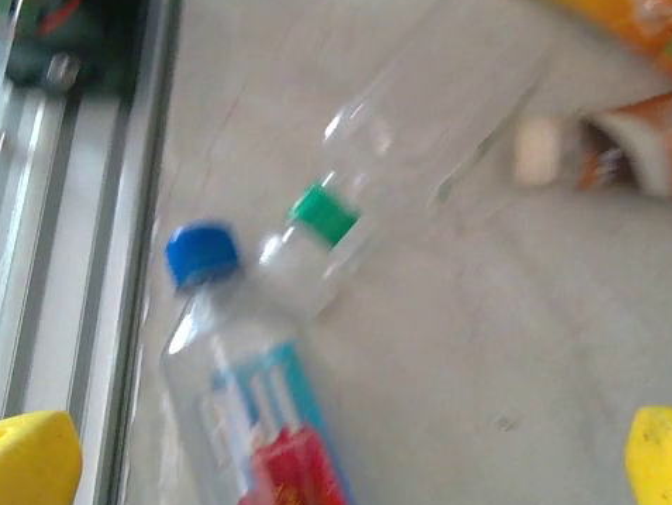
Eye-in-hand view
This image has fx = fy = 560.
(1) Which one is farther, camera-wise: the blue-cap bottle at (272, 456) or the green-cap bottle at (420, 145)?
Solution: green-cap bottle
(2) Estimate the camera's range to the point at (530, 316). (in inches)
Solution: 9.9
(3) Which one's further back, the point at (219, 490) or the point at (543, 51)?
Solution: point at (543, 51)
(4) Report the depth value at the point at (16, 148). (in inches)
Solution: 11.4
